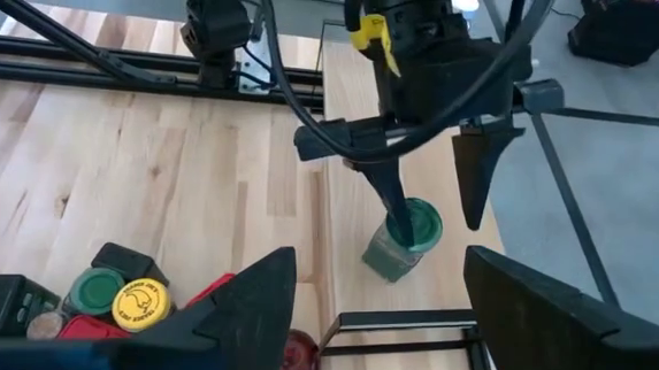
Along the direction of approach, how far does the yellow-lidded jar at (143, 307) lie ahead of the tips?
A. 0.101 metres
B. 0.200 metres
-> B. 0.200 metres
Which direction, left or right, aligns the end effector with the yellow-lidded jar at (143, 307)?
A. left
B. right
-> A. left
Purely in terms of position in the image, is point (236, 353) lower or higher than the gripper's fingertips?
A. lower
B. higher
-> A. lower
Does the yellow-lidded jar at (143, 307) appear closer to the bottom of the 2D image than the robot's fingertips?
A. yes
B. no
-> A. yes
